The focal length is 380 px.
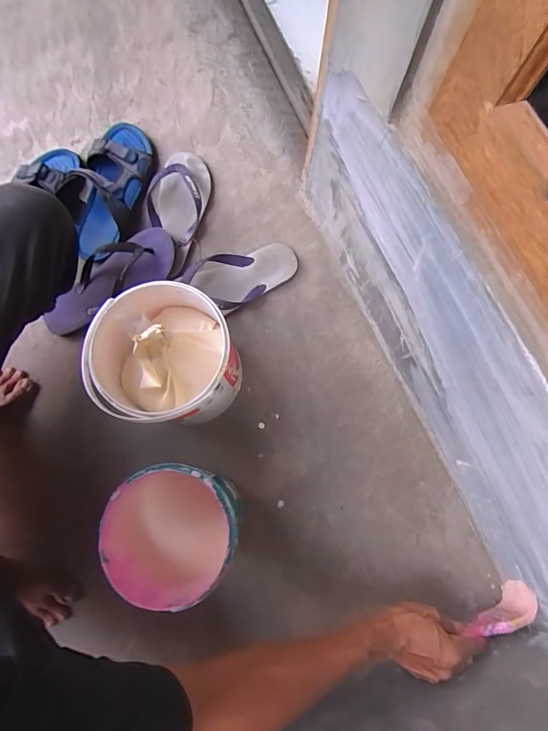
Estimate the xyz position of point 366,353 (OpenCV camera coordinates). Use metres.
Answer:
(0.159, -0.021, 0.660)

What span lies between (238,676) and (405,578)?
0.321 meters

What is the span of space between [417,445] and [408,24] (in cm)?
53.3

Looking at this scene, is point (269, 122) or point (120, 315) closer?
point (120, 315)

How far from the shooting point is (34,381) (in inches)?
26.85

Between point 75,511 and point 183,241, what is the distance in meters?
0.502

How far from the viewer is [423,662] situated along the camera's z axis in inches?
18.05

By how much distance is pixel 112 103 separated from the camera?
2.527 feet

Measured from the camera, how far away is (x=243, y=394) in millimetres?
661

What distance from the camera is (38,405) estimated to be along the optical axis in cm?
67.0

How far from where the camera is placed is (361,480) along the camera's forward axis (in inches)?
24.52

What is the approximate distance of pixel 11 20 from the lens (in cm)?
83.5

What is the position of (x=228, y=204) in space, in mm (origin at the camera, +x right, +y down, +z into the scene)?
(-87, -308, 733)

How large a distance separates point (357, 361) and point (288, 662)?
429 mm

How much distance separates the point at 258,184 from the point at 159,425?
1.575ft

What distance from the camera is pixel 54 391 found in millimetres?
681

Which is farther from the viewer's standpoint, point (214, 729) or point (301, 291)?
point (301, 291)

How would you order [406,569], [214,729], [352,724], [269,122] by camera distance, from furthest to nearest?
[269,122] → [406,569] → [352,724] → [214,729]

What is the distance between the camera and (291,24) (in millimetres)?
1031

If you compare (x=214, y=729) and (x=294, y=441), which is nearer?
(x=214, y=729)

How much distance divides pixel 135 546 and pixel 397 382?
0.464m

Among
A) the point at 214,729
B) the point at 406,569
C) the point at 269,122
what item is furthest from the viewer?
the point at 269,122

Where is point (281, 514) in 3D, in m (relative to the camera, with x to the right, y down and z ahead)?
(0.012, 0.240, 0.619)
